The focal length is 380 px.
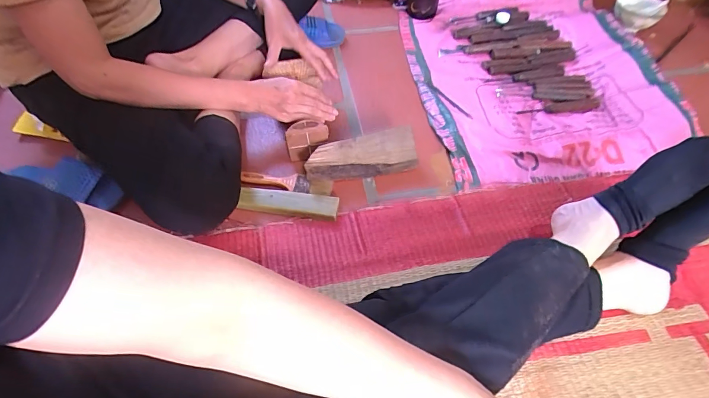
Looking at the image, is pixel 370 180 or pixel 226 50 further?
pixel 226 50

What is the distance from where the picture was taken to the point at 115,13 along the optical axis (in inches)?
23.51

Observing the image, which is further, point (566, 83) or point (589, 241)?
point (566, 83)

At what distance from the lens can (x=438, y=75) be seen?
2.713ft

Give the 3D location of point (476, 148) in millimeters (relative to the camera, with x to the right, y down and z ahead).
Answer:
(223, -92, 692)

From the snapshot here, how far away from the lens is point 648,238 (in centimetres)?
48.7

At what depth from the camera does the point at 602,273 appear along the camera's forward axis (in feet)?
1.66

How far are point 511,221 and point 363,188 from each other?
253 mm

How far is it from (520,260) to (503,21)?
0.69 m

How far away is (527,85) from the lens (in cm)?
79.0

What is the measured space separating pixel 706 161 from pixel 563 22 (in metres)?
0.58

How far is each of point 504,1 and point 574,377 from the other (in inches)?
33.08

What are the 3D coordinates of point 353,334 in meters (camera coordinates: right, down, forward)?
(-0.001, 0.100, 0.280)

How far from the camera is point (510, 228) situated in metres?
0.60

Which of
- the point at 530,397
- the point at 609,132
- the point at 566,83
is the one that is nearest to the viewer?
the point at 530,397

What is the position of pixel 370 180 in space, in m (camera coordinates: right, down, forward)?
(0.029, -0.033, 0.670)

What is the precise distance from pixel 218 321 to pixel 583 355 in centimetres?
48.6

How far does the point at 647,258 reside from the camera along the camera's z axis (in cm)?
48.4

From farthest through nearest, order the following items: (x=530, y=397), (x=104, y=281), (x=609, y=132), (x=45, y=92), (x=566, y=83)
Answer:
1. (x=566, y=83)
2. (x=609, y=132)
3. (x=45, y=92)
4. (x=530, y=397)
5. (x=104, y=281)

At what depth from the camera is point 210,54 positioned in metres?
0.73

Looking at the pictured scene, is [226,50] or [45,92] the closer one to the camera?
[45,92]

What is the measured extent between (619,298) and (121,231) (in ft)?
1.91

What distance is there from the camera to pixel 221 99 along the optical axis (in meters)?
0.63
